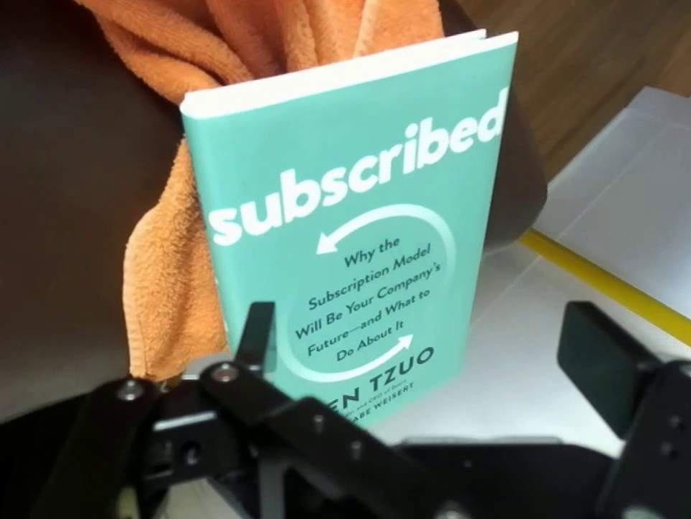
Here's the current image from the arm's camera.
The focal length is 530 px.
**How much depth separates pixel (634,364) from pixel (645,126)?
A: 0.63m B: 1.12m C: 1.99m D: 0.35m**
C: 1.99m

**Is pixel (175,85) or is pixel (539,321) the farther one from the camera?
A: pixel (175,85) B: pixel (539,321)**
B: pixel (539,321)

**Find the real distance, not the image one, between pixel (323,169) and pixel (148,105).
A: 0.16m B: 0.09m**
B: 0.09m

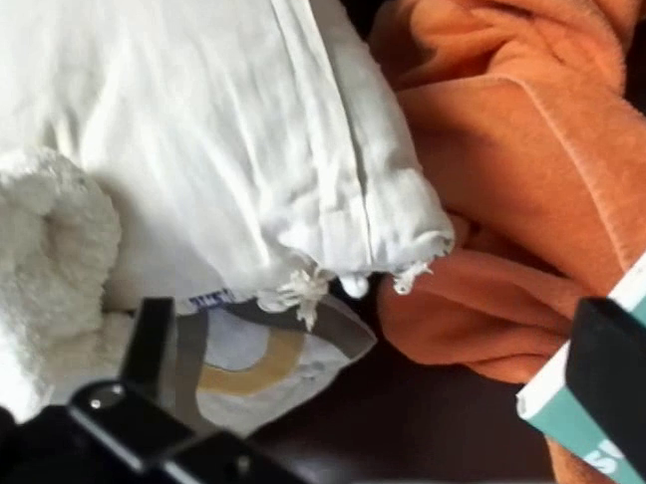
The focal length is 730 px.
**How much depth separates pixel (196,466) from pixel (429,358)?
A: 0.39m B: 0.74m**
A: 0.39m

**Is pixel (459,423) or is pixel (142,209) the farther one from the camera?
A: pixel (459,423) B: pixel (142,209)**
A: pixel (459,423)

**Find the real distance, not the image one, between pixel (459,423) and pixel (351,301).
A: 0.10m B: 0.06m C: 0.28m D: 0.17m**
A: 0.10m

